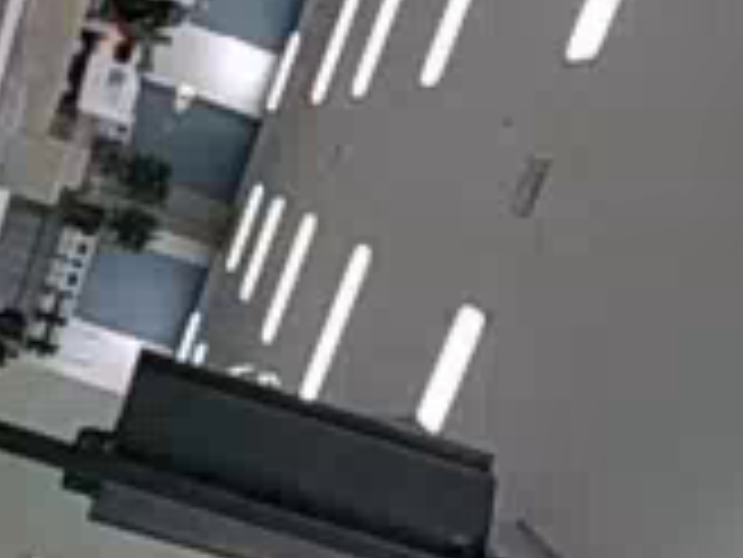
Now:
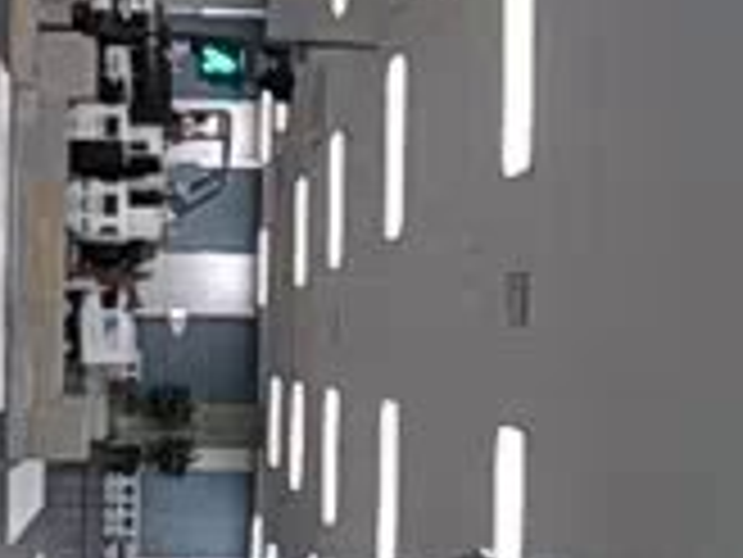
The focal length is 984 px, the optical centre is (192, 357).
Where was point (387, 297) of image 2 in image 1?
[401, 141]
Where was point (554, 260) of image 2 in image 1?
[582, 161]
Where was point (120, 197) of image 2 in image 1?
out of view
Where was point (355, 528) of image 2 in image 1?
[289, 354]
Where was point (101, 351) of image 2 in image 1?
[99, 103]
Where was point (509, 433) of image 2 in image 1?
[472, 315]
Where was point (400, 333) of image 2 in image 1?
[399, 183]
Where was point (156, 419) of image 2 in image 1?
[129, 188]
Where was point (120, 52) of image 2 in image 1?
out of view
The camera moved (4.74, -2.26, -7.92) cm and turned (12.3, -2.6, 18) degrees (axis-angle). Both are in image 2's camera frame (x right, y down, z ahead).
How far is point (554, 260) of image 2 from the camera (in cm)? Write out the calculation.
Match in image 1: (582, 161)
Lens distortion: small
With the camera's turn undone = (582, 161) rotated by (-12.3, 2.6, -18) degrees = (574, 254)
Shift in x = 574 − 554 = 20 px
Pixels from centre = 574 − 192 = 382 px
Depth = (focal length × move right − pixels from centre × move ahead) / shift = (984 × 4.74 − 382 × (-7.92)) / 20 = (4664.16 − (-3025.44)) / 20 = 7689.6 / 20 = 384.5 cm
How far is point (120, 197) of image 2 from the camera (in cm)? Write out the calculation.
Match in image 1: out of view, so can't triangulate
Estimated depth ≈ 818.9 cm
